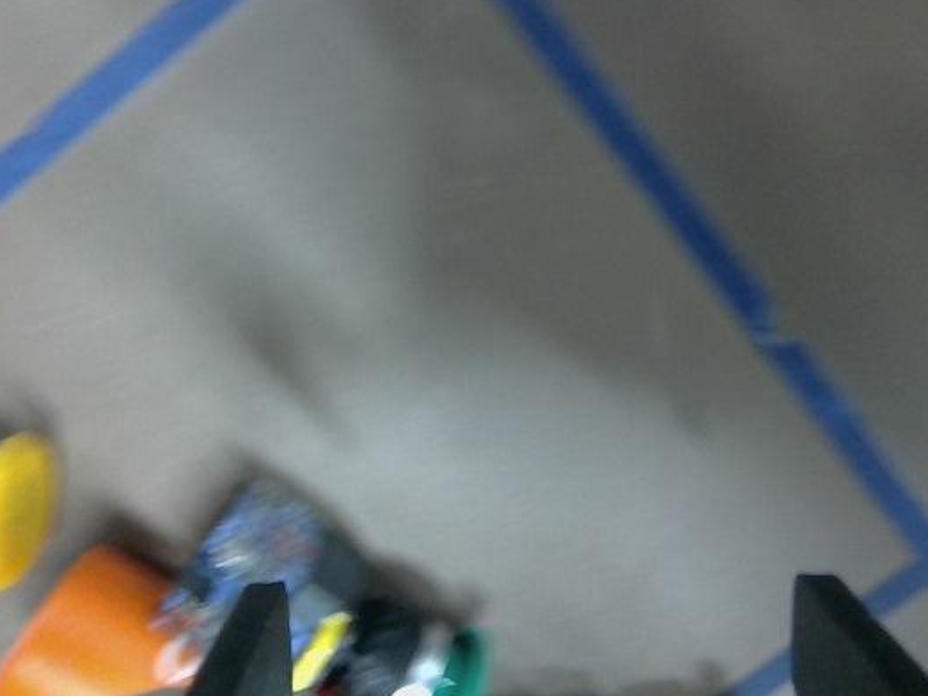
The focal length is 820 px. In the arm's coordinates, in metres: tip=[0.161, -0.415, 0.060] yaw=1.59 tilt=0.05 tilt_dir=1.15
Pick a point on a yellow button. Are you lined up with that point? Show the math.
Yellow button: at (9, 494)
Going straight down, the gripper lands at: (505, 480)
Gap right in the picture ≈ -0.124 m
Gap up in the picture ≈ 0.007 m
Picture right, in the arm's axes = (cos(yaw), sin(yaw)) = (cos(1.59), sin(1.59)) = (-0.019, 1.000)
Picture up, in the arm's axes = (-sin(yaw), cos(yaw)) = (-1.000, -0.019)
Move = gap right × picture right + gap up × picture up = -0.124 × (-0.019, 1.000) + 0.007 × (-1.000, -0.019) = (-0.005, -0.124) m
Goal = tip + move = (0.161, -0.415) + (-0.005, -0.124) = (0.156, -0.539) m
Length of the move = √((-0.005)² + (-0.124)²) = 0.124 m
Lined up (within 0.02 m)? 0.124 ≥ 0.02, so no
